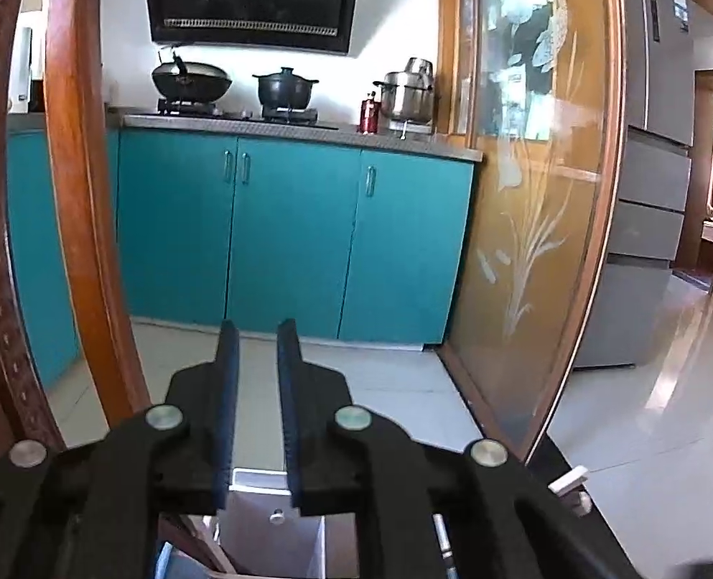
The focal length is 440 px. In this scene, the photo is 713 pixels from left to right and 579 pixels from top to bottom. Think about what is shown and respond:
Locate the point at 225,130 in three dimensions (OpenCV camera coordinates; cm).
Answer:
(-43.8, -54.0, 137.7)

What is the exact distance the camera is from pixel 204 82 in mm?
1452

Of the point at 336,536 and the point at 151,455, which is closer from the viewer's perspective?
the point at 151,455

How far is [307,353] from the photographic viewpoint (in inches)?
65.20

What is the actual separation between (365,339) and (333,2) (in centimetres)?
140.2

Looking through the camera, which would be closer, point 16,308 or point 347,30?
point 16,308

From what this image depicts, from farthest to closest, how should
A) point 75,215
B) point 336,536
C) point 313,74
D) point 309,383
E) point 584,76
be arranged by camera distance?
1. point 313,74
2. point 584,76
3. point 336,536
4. point 75,215
5. point 309,383

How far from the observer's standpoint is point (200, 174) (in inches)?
55.80

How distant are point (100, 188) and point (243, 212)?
1290 mm

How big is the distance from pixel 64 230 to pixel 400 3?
2.093 metres

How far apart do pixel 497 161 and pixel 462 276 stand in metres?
0.469

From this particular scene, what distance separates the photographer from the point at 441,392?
60.59 inches

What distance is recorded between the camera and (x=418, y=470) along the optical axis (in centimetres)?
7.4

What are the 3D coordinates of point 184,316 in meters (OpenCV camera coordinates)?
(-0.652, 0.114, 1.602)

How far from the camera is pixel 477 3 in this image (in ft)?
4.948

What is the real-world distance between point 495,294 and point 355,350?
59.5 centimetres

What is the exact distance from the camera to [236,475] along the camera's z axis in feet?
0.880

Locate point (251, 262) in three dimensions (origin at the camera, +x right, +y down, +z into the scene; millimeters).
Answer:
(-379, -96, 1560)

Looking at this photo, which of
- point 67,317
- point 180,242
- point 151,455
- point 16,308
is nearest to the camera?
point 151,455

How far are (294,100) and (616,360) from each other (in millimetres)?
1814

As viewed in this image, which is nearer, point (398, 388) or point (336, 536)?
point (336, 536)

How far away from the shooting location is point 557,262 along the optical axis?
1.079m

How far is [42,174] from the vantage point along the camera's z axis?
855mm
